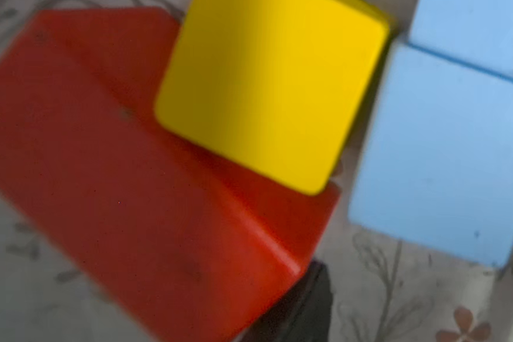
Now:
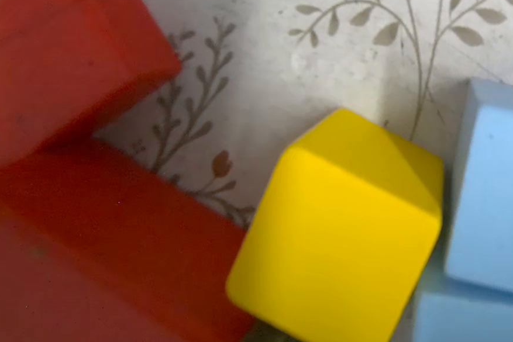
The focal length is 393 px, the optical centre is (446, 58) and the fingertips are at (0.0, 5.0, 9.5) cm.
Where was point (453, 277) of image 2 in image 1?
[416, 44]
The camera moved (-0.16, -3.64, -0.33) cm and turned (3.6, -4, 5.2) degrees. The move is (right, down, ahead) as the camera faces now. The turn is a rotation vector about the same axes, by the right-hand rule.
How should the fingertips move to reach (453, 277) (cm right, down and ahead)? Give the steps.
In image 1: (416, 44)
Lens distortion: small
Without the rotation = (416, 44) rotated by (-3.6, 4, -5.2) degrees = (443, 70)
Disparity in y = 70 − 277 = -207 px
Pixels from centre = 70 − 58 = 12 px
Depth = (focal length × move down − pixels from centre × move ahead) ÷ disparity = (393 × (-3.64) − 12 × (-0.33)) ÷ (-207) = (-1430.52 − (-3.96)) ÷ (-207) = -1426.56 ÷ (-207) = 6.9 cm
Right of the camera ≈ 0.1 cm
Down from the camera ≈ 3.6 cm
Offset = (right, down, depth) − fingertips = (0.1, 3.6, 6.9) − (0.0, 5.0, 9.5) = (0.1, -1.4, -2.6) cm
Would the fingertips close on that exact spot? no
